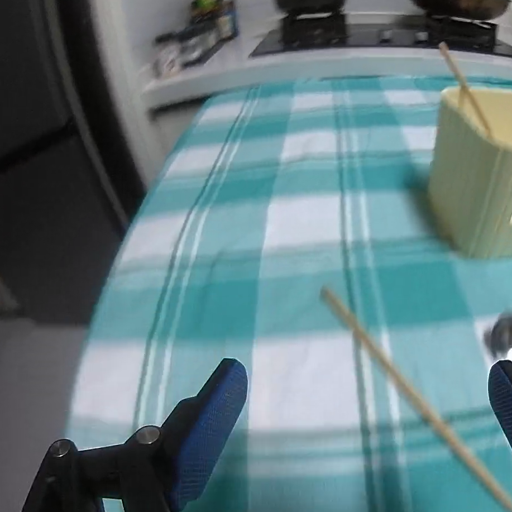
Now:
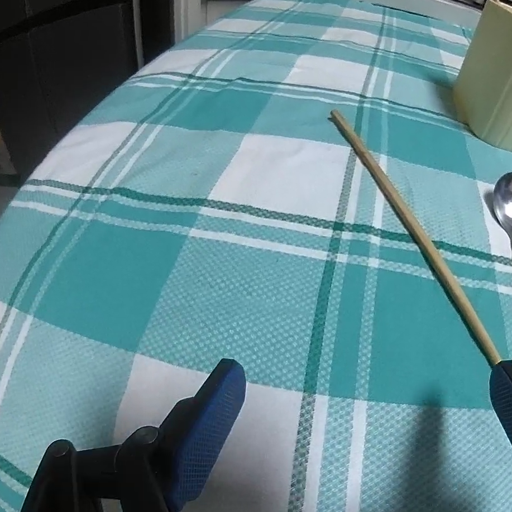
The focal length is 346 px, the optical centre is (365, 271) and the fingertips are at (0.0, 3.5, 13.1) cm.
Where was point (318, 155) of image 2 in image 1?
[325, 355]
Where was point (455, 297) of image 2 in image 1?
[471, 465]
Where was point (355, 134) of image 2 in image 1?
[352, 314]
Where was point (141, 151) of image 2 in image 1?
[164, 384]
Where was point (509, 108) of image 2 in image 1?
[491, 224]
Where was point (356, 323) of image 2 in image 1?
out of view
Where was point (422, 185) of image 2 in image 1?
[424, 356]
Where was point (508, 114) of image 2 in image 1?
[491, 229]
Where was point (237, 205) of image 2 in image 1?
[275, 434]
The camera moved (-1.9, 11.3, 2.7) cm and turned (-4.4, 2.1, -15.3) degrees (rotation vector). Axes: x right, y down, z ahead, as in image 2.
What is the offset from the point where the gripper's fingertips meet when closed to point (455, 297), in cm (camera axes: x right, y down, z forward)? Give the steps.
Match in image 1: (471, 465)
Lens distortion: too large to triangulate
Depth ≈ 17.9 cm
Right of the camera ≈ 4.8 cm
Down from the camera ≈ 1.4 cm
Offset = (right, down, depth) - fingertips = (4.8, 1.4, 17.9) - (0.0, 3.5, 13.1) = (4.8, -2.1, 4.8) cm
Between the fingers? no
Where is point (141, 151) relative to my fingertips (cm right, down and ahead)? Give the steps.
Match in image 1: (164, 384)
Lens distortion: too large to triangulate
Depth ≈ 20.2 cm
Right of the camera ≈ -16.3 cm
Down from the camera ≈ -8.8 cm
Offset = (right, down, depth) - fingertips = (-16.3, -8.8, 20.2) - (0.0, 3.5, 13.1) = (-16.3, -12.3, 7.1) cm
Between the fingers? no
